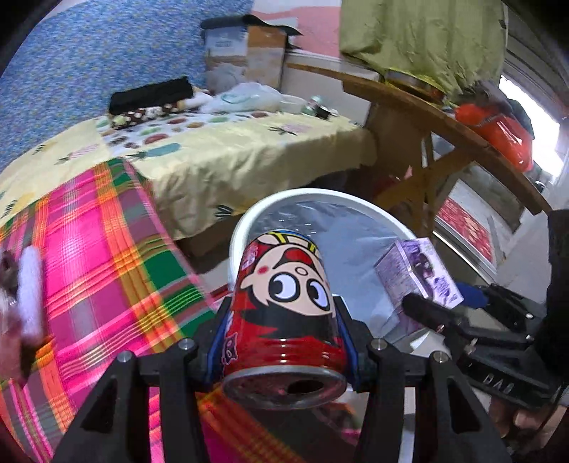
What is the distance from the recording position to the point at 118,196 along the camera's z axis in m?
0.232

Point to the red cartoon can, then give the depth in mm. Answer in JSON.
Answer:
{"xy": [284, 307], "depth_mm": 81}

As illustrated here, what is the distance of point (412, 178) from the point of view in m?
0.494

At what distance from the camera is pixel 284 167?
0.663m

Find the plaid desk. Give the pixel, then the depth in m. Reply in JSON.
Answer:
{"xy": [107, 257], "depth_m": 0.170}

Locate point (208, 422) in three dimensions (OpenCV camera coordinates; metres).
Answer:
(-0.048, 0.115, 0.101)

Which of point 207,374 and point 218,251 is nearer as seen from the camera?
point 207,374

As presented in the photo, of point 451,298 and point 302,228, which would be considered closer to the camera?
point 451,298

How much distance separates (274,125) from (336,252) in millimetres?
636

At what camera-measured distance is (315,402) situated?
7.9cm

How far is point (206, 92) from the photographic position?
1.047m

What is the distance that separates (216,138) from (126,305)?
23.15 inches

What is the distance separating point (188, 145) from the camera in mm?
534

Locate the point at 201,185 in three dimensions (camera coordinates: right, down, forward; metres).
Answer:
(-0.200, -0.147, 0.506)

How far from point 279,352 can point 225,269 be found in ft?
2.377

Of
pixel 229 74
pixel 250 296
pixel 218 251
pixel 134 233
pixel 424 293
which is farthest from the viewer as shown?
pixel 229 74

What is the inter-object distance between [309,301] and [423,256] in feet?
0.381

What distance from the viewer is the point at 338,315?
96 millimetres

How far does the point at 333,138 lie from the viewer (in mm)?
755
